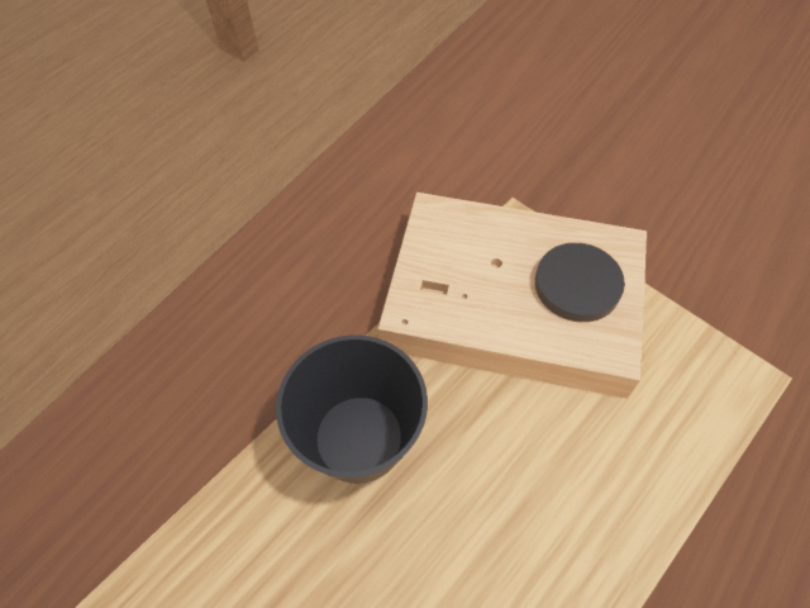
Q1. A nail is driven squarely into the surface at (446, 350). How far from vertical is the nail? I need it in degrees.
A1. 90

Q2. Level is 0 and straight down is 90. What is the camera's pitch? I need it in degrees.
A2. 59

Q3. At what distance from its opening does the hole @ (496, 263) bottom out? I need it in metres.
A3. 0.007

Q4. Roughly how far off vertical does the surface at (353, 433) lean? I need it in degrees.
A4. 90

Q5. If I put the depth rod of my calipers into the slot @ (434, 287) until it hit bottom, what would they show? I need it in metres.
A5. 0.010

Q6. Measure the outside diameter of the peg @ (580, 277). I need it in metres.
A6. 0.055

